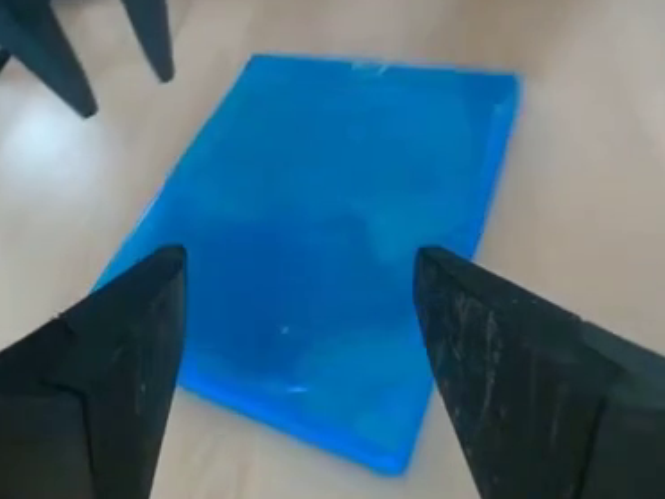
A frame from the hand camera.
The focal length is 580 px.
[request] Identify whether the blue case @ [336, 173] is left or right of the gripper in the image.
[reply] Right
[request] Quick check: fingertips to the blue case, along the approach axis, how far? A rough figure will do.
[reply] 13 cm
